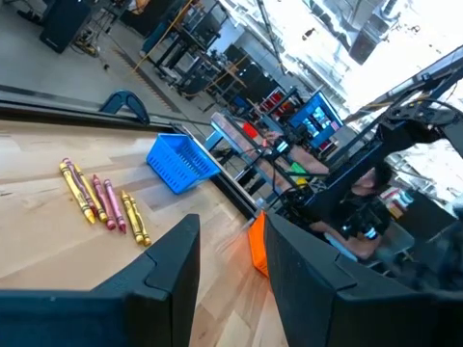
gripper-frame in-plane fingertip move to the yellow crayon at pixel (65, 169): Left: 185 millimetres; down: 66 millimetres
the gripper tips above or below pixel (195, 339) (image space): Above
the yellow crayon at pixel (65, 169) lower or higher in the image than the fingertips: Higher
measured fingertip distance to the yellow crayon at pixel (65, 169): 327 millimetres
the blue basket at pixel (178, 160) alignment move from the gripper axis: Left: 62 millimetres; down: 105 millimetres
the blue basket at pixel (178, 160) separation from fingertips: 444 millimetres
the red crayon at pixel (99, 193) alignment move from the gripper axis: Left: 147 millimetres; down: 99 millimetres
